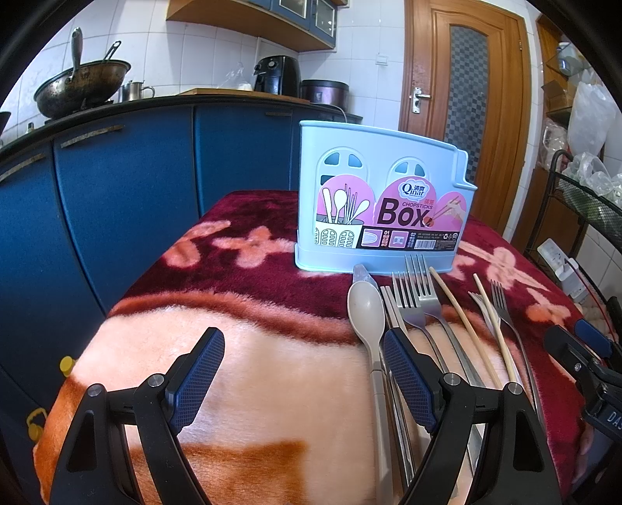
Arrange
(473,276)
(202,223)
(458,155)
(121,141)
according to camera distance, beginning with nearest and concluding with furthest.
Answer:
1. (458,155)
2. (473,276)
3. (202,223)
4. (121,141)

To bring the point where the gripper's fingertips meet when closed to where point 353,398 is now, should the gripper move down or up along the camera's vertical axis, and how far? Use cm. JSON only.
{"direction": "down", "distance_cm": 3.9}

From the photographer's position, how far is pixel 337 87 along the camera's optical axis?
114.6 centimetres

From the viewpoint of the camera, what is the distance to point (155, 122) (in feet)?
1.36

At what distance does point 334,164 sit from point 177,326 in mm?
174

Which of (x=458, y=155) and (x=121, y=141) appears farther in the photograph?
(x=121, y=141)

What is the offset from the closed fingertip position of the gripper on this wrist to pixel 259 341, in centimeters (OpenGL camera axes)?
(-3.0, -1.4, -1.8)

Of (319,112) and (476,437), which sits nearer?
(476,437)

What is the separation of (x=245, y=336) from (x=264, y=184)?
0.81m

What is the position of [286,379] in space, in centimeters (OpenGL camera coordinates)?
(-1.1, -6.5, -12.7)

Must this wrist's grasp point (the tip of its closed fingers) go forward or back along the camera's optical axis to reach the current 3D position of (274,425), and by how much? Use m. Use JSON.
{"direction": "back", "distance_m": 0.028}

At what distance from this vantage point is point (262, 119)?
28.20 inches

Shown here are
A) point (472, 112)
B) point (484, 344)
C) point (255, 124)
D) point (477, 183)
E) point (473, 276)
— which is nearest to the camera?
point (484, 344)

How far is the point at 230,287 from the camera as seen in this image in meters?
0.20

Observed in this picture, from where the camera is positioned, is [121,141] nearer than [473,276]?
No

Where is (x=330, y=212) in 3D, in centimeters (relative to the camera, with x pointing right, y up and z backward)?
(2.1, 4.7, -20.7)

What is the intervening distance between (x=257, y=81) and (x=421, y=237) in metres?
1.16

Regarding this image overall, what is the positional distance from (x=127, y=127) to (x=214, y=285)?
1.588 feet

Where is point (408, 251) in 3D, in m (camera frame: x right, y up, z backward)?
(0.105, 0.014, -0.230)

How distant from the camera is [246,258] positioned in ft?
0.82

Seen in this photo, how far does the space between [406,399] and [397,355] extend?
0.065ft

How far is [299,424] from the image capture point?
104 mm

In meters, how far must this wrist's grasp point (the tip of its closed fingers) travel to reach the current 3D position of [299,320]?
0.04

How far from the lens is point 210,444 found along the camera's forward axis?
0.287 ft

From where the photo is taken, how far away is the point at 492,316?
166mm

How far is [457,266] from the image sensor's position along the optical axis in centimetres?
26.3

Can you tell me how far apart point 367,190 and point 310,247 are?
3.06 inches
